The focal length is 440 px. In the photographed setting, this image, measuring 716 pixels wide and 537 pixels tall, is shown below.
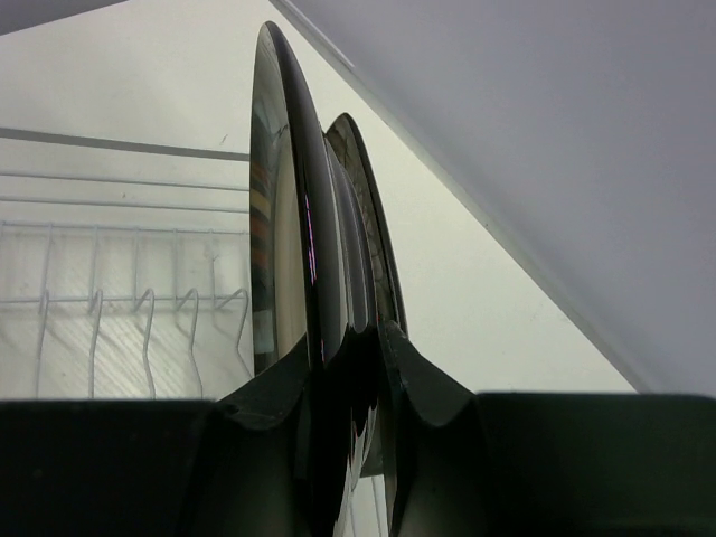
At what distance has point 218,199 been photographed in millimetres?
420

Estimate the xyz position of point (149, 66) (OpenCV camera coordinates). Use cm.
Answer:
(-20.9, -20.5, 44.7)

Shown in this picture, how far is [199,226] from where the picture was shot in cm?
40.1

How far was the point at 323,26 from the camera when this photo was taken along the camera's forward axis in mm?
571

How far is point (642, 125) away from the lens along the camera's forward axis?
0.40m

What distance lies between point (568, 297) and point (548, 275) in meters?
0.04

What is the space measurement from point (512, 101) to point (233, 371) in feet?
1.29

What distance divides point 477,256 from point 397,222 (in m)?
0.11

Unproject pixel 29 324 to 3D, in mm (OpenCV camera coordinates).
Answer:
(-239, 43, 321)

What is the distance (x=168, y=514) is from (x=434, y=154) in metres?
0.57

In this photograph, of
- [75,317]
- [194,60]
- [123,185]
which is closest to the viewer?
[75,317]

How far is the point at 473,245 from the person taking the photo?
0.52 metres

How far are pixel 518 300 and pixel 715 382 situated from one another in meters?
0.25

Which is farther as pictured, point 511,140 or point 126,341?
point 511,140

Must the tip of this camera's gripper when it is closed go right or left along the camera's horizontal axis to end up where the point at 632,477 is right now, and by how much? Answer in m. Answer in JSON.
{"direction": "right", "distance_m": 0.019}

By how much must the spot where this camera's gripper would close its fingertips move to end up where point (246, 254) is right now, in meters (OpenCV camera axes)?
(-0.100, -0.032, 0.260)

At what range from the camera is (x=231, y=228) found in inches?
16.25

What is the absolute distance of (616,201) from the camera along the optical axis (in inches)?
18.09

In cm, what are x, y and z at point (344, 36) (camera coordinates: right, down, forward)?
(-1.3, -29.5, 56.1)

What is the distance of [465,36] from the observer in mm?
460

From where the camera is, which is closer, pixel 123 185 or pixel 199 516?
pixel 199 516

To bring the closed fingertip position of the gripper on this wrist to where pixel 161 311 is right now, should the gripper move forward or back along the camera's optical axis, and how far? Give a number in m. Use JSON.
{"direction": "forward", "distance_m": 0.211}

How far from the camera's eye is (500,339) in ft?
1.59

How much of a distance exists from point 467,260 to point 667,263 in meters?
0.21

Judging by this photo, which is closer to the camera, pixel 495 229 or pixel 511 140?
pixel 511 140

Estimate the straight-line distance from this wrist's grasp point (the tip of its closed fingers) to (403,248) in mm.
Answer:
339

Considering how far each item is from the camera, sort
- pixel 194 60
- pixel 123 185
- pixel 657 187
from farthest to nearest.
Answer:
1. pixel 194 60
2. pixel 657 187
3. pixel 123 185
